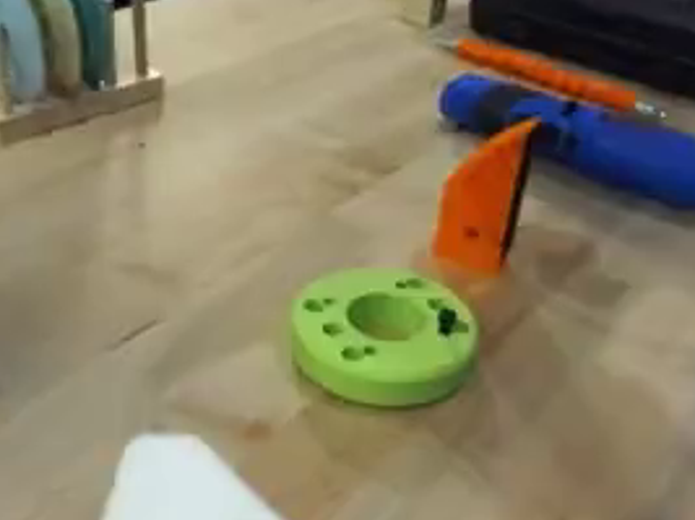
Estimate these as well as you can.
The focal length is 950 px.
* **farther object (the point at (290, 42) | the bare holder seen at (381, 357)):** the point at (290, 42)
* **farther object (the black case seen at (620, 11) | the point at (540, 217)):** the black case seen at (620, 11)
* **farther object (the point at (547, 516) | the point at (339, 79)):** the point at (339, 79)
* **farther object (the point at (633, 383) | the point at (180, 146)):** the point at (180, 146)
* **the point at (433, 323) observed depth:** 0.445 m
* **3D distance between the point at (540, 217) and the bare holder seen at (381, 357):** 0.206 m
